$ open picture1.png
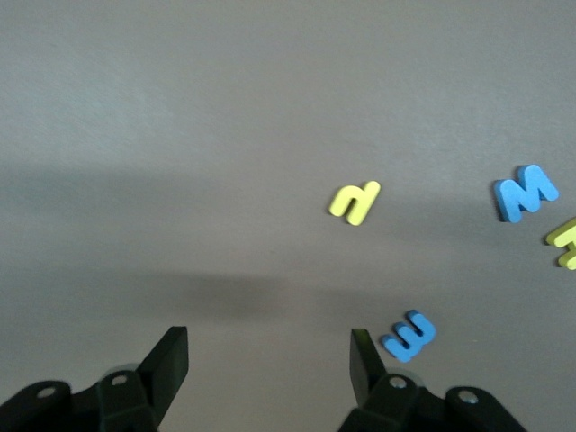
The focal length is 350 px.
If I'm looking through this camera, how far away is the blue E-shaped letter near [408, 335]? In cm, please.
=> Around 25.9cm.
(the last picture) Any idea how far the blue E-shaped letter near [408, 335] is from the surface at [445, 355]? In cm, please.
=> Around 4.1cm.
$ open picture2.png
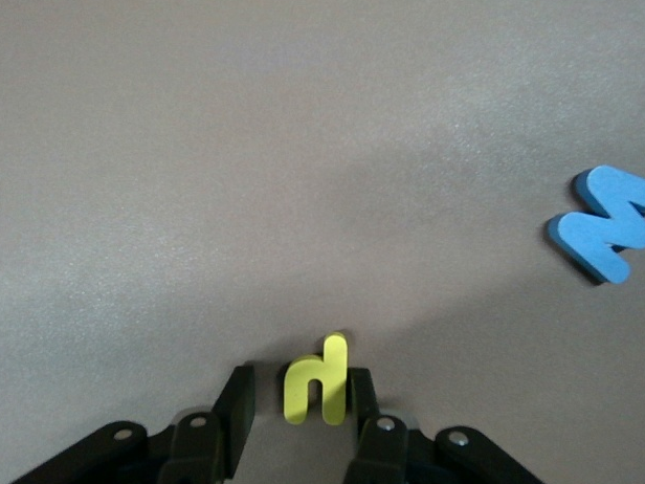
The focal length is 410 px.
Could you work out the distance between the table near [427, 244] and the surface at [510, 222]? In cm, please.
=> Around 3.2cm.
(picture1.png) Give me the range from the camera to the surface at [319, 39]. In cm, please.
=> Around 23.2cm.
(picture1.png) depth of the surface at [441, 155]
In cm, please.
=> Around 24.6cm.
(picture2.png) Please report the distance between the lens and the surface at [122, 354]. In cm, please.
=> Around 15.8cm.
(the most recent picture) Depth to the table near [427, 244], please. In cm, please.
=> Around 15.3cm.
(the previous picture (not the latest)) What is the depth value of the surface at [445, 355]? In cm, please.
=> Around 27.0cm.
